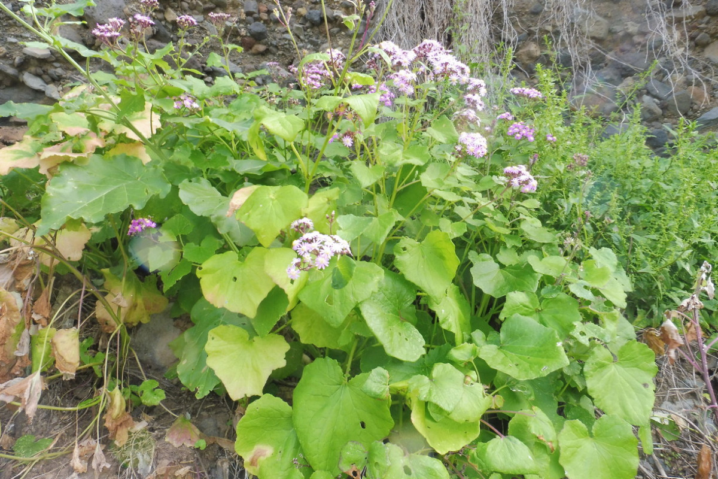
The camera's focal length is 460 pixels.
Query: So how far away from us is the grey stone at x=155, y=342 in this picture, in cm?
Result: 77.9cm
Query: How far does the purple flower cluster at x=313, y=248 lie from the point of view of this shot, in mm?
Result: 505mm
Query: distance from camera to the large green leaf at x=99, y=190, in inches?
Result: 25.3in
